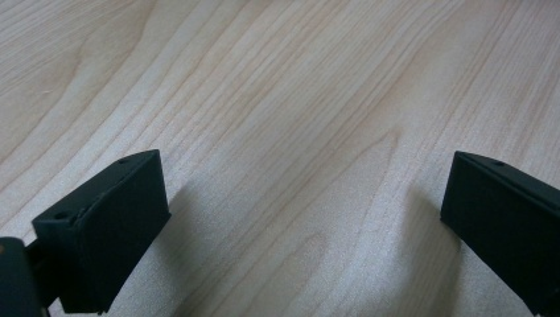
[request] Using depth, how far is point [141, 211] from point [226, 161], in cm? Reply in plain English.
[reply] Approximately 3.7 centimetres.
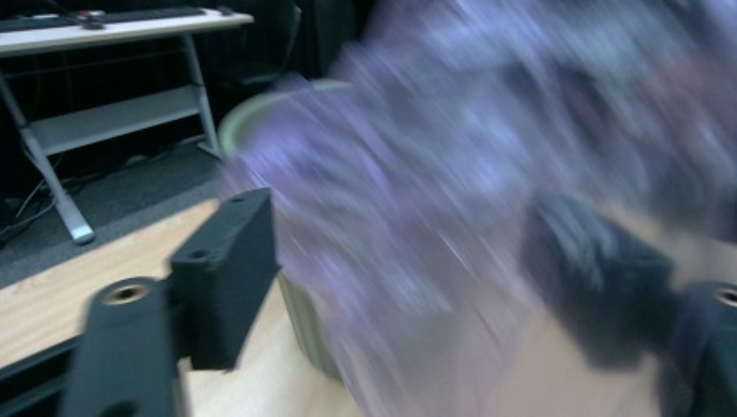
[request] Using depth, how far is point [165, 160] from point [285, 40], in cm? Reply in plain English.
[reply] Approximately 91.2 centimetres.
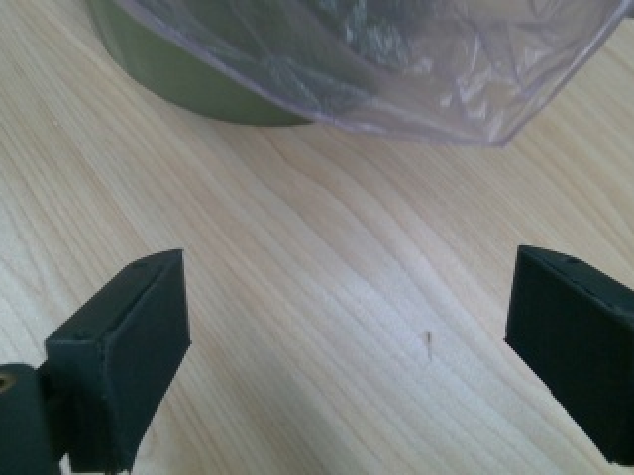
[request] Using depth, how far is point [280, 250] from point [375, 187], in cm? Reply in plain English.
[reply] Approximately 5.5 centimetres.
